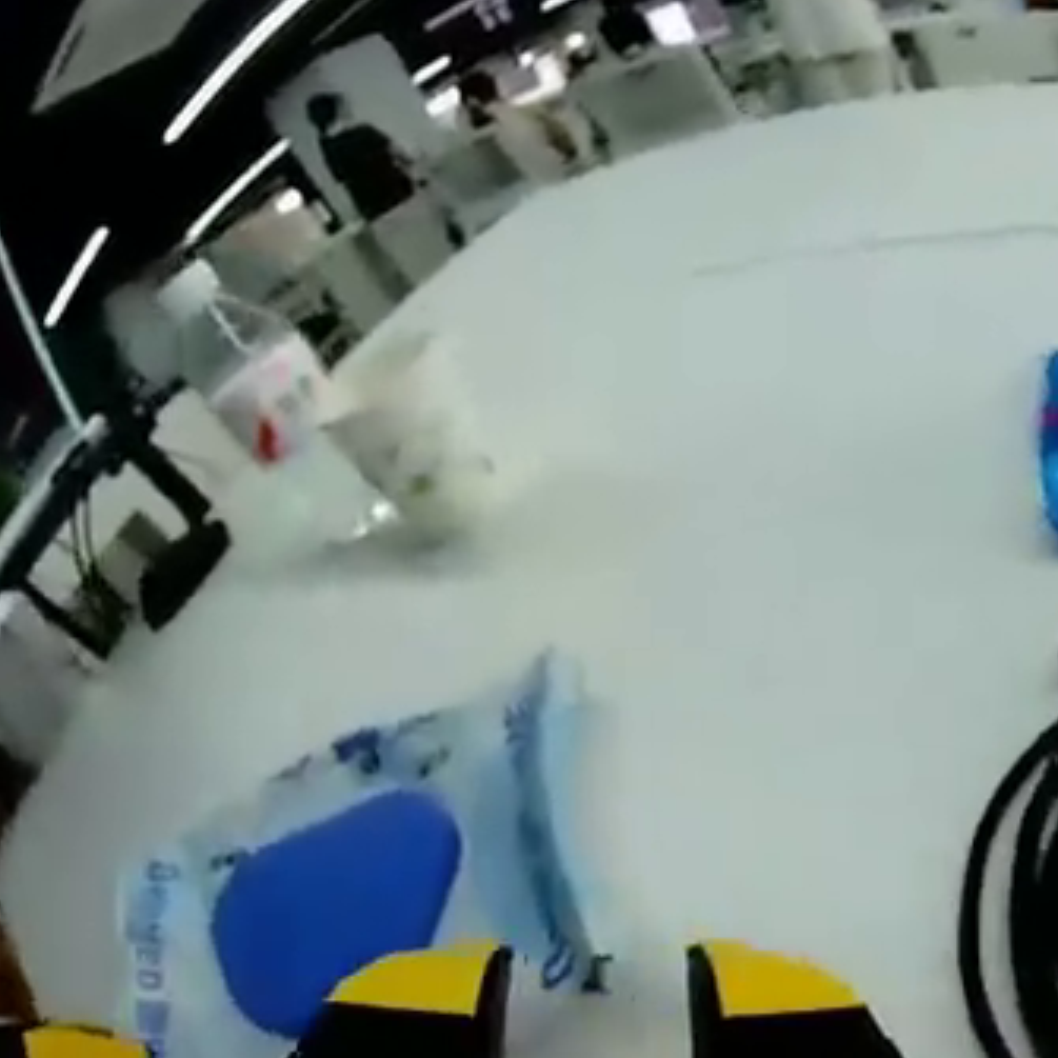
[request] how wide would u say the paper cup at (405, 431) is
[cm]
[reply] 5.2
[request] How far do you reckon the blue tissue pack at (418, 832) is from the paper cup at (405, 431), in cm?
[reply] 15.8
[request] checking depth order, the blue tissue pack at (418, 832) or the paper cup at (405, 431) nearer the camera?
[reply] blue tissue pack
